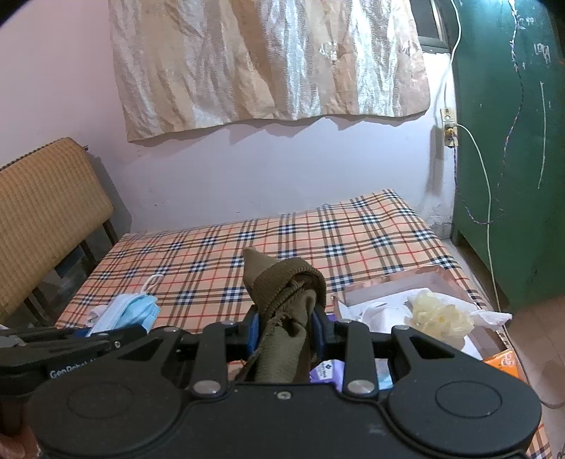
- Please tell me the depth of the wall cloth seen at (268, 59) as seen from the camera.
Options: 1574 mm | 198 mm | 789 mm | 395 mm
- 789 mm
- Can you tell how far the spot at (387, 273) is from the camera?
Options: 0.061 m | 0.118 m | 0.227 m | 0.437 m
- 0.437 m
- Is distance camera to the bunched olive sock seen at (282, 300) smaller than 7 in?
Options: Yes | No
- Yes
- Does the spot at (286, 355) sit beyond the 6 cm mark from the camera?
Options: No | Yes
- Yes
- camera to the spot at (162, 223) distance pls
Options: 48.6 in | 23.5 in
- 48.6 in
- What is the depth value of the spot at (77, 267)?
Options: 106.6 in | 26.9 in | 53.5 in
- 53.5 in
